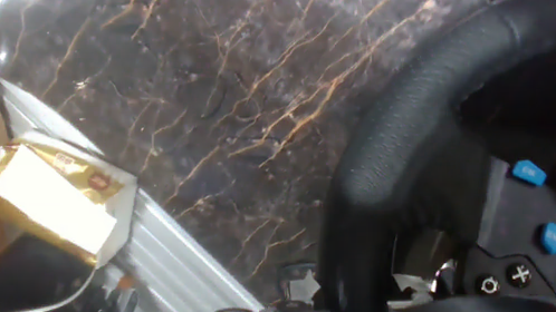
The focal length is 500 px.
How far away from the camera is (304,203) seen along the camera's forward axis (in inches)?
17.07

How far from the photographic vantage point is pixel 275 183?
0.433 m

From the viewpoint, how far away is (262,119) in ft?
1.341

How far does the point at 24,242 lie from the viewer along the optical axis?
1.756 ft

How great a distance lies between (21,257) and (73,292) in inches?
4.32

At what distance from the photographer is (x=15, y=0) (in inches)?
16.83

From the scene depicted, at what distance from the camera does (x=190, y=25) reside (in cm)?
39.0

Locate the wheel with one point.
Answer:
(392, 150)

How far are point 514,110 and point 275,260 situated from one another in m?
0.242

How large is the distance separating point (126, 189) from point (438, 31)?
297 mm

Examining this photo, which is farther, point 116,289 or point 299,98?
point 116,289

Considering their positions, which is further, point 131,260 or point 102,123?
point 131,260

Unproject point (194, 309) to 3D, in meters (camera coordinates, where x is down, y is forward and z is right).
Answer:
(0.166, 0.537, -0.090)

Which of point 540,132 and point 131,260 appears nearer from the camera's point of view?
point 540,132

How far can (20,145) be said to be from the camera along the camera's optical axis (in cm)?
45.5

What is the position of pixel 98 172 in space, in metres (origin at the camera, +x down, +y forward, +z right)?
(0.015, 0.455, -0.163)

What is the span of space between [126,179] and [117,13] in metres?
0.149

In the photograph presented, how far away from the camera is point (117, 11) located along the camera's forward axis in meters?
0.404
